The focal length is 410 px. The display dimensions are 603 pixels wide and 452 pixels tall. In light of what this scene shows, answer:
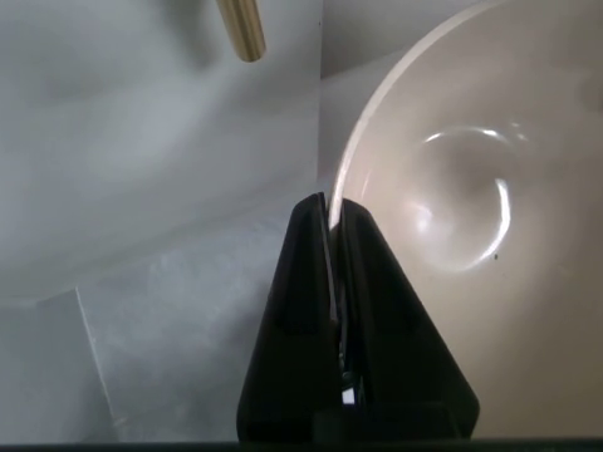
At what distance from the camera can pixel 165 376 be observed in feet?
2.27

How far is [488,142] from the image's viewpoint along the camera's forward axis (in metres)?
0.18

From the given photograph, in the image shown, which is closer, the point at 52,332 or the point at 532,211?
the point at 532,211

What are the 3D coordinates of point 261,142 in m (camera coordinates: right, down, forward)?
(-0.033, -0.069, 0.341)

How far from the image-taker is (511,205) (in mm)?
188

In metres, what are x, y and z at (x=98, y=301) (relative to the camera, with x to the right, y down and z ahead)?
(-0.345, 0.129, 0.693)

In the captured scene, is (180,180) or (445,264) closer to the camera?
(445,264)

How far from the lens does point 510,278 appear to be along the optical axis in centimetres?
18.7

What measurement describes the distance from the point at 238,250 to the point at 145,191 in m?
0.38

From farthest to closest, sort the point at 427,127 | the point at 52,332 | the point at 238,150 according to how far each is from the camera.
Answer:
1. the point at 52,332
2. the point at 238,150
3. the point at 427,127

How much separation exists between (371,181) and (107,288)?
0.66 metres

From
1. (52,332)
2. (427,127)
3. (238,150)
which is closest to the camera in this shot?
(427,127)

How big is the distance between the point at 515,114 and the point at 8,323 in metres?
0.58

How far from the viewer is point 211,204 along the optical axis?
0.45 meters

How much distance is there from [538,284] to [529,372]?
0.130 ft

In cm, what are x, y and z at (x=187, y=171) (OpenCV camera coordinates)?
(-9.4, -4.5, 33.8)

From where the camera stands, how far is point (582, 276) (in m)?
0.17

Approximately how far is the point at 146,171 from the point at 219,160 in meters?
0.06

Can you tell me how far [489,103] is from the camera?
0.17 metres

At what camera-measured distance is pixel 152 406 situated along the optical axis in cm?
68.7

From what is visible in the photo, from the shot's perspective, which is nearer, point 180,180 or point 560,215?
point 560,215

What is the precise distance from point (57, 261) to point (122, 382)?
0.33 m

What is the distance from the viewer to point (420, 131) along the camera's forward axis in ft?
0.56
